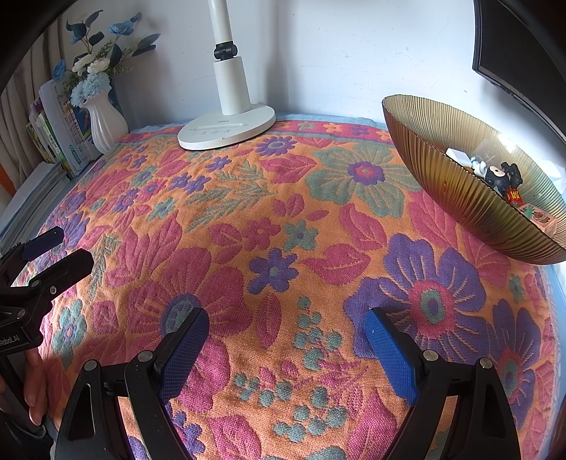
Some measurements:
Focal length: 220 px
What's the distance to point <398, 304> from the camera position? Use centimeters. 11.9 cm.
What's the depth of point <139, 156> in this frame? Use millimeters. 273 mm.
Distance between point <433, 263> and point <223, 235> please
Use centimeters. 16.0 cm.
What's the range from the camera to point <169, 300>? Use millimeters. 131 mm.
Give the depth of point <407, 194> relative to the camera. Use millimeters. 179 mm.
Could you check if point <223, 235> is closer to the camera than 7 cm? No.
